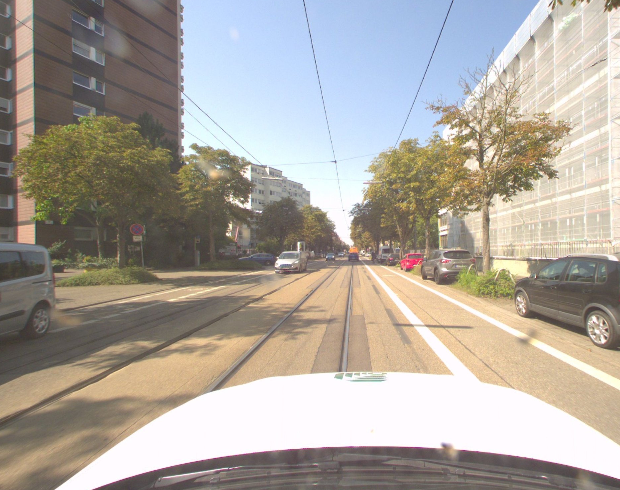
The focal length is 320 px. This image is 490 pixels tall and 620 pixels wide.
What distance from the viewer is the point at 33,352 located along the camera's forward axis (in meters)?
5.74

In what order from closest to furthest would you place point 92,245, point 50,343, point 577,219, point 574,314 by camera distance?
point 574,314 < point 50,343 < point 577,219 < point 92,245

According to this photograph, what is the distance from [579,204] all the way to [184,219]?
32519 mm

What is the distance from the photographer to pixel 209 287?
15.2 m

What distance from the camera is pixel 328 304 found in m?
9.15

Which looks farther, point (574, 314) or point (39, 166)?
point (39, 166)

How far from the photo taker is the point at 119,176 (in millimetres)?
15813

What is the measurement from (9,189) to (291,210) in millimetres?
31712

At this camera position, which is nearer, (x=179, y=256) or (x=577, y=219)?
(x=577, y=219)

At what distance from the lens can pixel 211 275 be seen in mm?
23670

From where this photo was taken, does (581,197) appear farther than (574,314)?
Yes

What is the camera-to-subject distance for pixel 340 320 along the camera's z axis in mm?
6957

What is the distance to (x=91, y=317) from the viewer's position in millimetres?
9004

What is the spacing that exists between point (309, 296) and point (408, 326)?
5428mm

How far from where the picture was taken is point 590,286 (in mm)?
4856

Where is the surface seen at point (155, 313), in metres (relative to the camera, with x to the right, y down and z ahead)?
(-3.86, 1.73, 8.93)

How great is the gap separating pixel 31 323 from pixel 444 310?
852 cm

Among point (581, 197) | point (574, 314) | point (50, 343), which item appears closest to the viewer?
point (574, 314)

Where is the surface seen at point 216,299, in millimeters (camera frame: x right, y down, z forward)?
(-2968, 1770, 11171)

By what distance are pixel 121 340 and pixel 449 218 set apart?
53321 mm

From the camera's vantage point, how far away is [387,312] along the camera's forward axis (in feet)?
25.2

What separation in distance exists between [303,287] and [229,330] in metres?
7.52

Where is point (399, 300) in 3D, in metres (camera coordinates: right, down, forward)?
(2.76, 1.67, 9.56)
